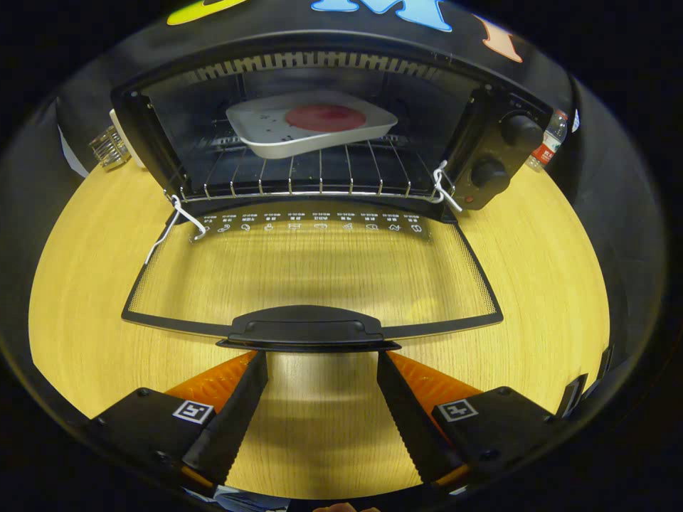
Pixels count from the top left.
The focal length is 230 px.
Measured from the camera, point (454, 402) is 2.6 inches away.
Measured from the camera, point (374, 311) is 5.9 inches away.
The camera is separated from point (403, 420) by 3.1 inches.
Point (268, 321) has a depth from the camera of 4.6 inches.
